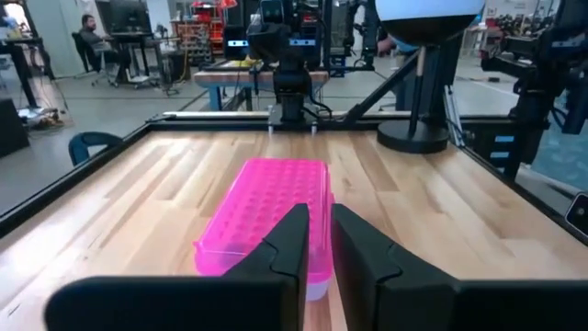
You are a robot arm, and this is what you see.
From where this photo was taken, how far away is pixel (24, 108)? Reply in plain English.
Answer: Depth: 349.7 cm.
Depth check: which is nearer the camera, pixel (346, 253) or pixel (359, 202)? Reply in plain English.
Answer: That's pixel (346, 253).
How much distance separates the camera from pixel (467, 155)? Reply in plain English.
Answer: 61.1 cm from the camera.
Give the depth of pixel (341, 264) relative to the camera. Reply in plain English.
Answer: That's 8.8 cm.
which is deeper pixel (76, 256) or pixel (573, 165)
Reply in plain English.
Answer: My answer is pixel (573, 165).
